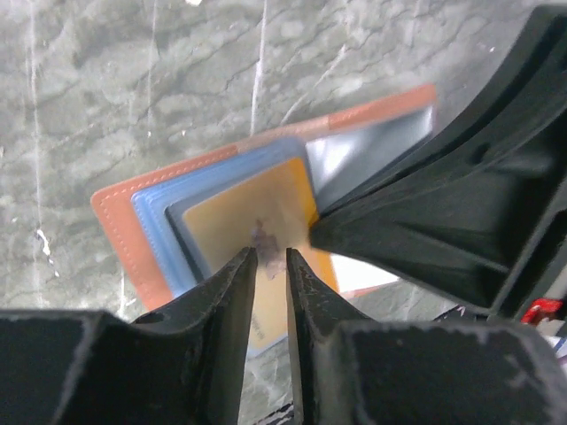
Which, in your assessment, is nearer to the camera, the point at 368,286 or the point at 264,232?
the point at 264,232

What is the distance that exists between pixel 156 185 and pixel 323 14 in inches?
3.86

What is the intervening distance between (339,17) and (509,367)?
15.0 centimetres

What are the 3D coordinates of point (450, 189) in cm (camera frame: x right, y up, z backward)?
(6.1, 0.9, -12.6)

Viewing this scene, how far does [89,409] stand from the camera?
32mm

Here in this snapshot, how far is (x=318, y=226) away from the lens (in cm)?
15.9

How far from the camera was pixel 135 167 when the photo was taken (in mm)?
133

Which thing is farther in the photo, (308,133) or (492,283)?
(308,133)

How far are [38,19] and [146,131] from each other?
0.045 m

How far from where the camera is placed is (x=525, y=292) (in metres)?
0.121

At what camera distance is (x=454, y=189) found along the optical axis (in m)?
0.126

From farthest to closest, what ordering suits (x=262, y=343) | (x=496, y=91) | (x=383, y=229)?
1. (x=262, y=343)
2. (x=383, y=229)
3. (x=496, y=91)

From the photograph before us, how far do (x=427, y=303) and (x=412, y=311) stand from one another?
0.53 inches

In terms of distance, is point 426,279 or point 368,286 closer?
point 426,279

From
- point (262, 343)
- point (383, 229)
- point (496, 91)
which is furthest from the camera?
point (262, 343)

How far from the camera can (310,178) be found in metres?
0.161

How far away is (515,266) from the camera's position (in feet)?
0.396

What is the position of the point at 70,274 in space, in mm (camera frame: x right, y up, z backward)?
(-84, -24, -137)

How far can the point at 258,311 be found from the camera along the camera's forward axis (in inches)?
6.82

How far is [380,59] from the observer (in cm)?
16.1

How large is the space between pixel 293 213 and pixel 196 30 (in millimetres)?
82

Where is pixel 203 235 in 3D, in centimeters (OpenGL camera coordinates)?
(-3.3, -0.9, -14.5)

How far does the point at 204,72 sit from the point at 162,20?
21 millimetres
